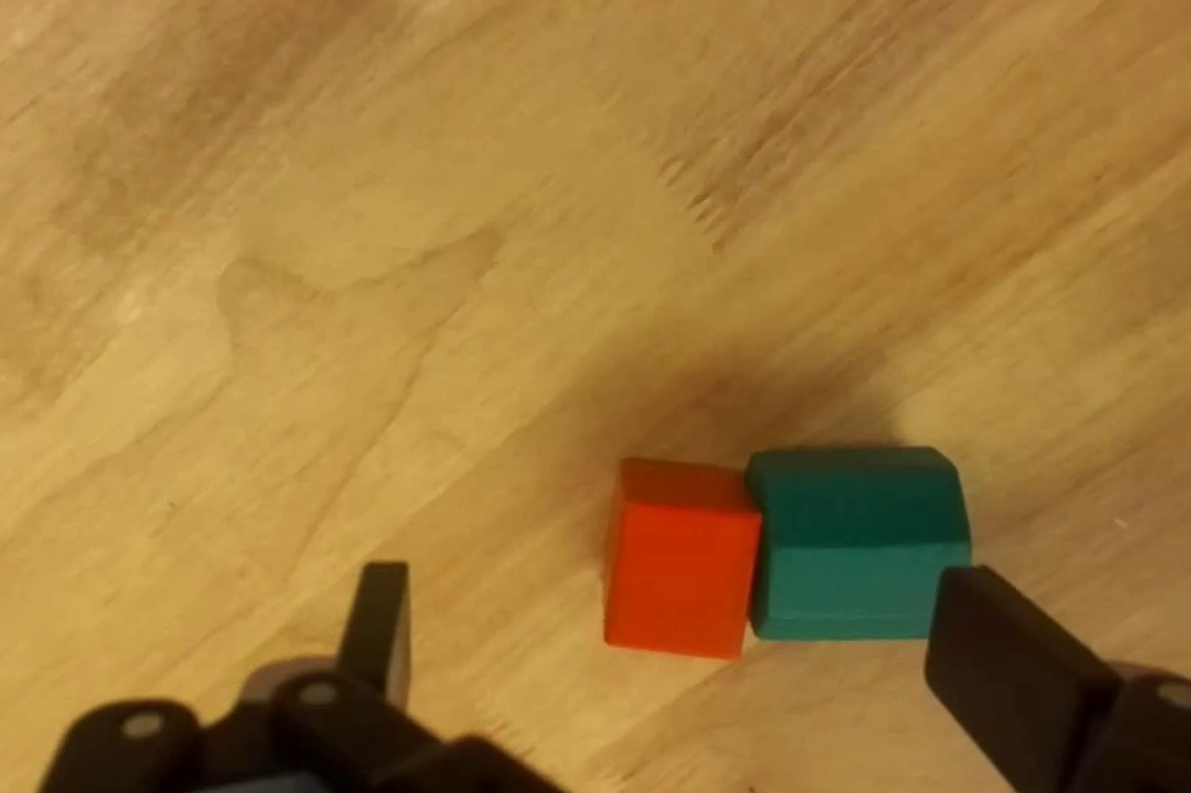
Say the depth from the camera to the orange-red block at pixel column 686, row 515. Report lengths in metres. Maybe 0.19 m.
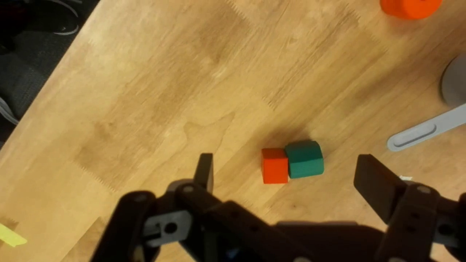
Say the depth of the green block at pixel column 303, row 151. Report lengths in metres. Maybe 0.30 m.
